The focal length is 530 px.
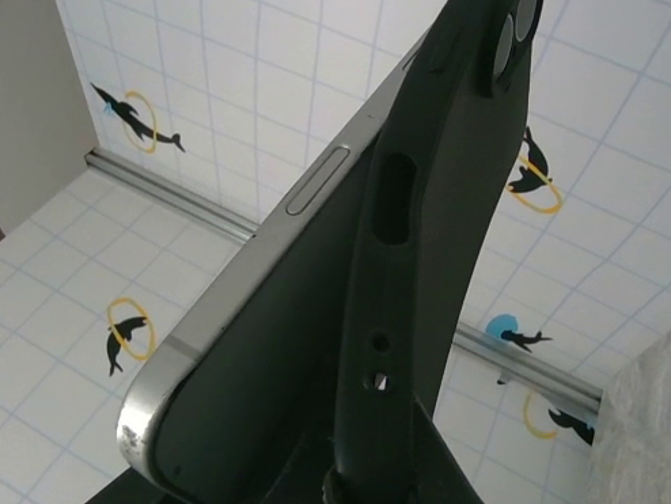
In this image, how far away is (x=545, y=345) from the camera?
78.6 centimetres

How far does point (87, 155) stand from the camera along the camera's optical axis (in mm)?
975

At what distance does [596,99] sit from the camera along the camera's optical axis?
0.484 m

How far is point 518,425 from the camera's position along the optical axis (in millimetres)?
787

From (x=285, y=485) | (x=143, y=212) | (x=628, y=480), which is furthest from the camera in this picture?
(x=143, y=212)

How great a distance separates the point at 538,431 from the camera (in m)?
0.785

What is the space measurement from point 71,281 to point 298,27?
0.546m

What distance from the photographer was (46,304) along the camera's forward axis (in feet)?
2.721

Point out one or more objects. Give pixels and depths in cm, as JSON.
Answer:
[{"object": "phone case", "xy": [395, 307], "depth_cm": 7.5}]

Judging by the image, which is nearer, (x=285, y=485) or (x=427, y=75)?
(x=285, y=485)

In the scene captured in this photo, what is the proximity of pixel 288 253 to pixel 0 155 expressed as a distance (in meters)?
2.359

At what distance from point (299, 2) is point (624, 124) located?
0.358m

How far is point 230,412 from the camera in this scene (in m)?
0.089

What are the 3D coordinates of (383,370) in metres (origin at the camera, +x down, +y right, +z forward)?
(0.016, 0.006, 0.071)

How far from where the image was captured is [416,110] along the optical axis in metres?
0.095

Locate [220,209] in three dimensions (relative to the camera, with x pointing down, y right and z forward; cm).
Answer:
(-7.4, -19.8, 92.7)

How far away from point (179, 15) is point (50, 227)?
1.484 feet

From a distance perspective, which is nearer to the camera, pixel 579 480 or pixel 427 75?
pixel 427 75
